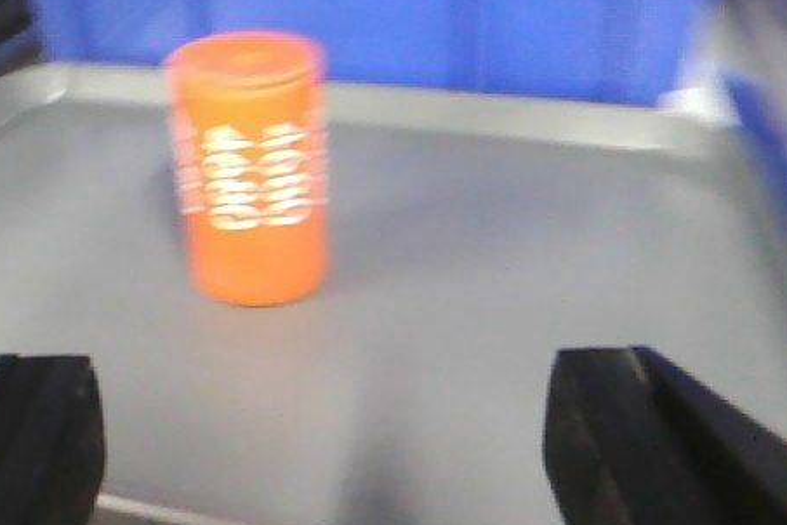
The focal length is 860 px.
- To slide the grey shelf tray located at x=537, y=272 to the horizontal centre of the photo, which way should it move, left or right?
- left
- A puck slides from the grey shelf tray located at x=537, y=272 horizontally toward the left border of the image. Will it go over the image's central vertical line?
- yes
